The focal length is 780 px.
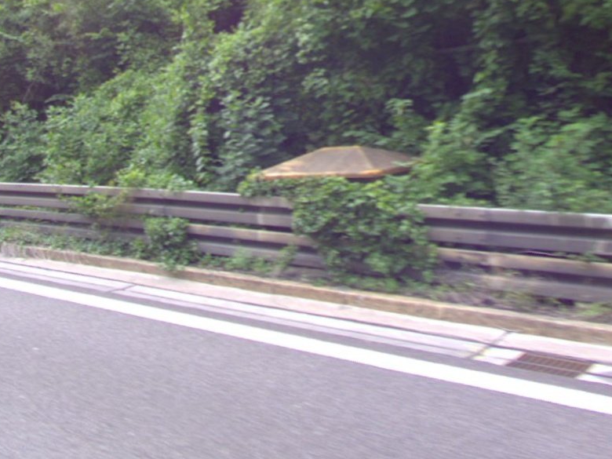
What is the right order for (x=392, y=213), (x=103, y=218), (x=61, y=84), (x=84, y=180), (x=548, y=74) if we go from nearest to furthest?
(x=392, y=213) → (x=548, y=74) → (x=103, y=218) → (x=84, y=180) → (x=61, y=84)

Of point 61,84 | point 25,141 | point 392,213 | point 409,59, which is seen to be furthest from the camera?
point 61,84

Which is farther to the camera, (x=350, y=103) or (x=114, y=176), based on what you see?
(x=114, y=176)

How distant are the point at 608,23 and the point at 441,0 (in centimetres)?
174

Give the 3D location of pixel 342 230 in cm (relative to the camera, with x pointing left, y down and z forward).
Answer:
(-33, 0, 735)

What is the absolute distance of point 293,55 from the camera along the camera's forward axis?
30.6 feet

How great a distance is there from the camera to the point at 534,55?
816cm

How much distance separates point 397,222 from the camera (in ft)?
22.8

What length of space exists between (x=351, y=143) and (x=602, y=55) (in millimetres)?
2943

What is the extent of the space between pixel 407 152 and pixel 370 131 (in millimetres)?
687

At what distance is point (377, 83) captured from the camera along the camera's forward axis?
890cm

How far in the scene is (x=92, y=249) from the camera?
9575 millimetres

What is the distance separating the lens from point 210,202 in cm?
843

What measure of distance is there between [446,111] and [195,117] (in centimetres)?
305

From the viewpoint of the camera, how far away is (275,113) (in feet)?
32.5

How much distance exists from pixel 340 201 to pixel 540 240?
186 cm

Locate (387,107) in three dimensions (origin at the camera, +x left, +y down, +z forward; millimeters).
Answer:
(-927, -1357, 8946)

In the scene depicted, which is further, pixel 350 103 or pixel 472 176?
pixel 350 103

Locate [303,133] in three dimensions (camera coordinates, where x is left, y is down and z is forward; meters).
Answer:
(0.04, -1.13, 9.42)

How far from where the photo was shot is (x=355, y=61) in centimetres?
892

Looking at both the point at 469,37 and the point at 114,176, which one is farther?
the point at 114,176

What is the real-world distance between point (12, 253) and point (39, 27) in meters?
5.19

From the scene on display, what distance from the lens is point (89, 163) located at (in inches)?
428
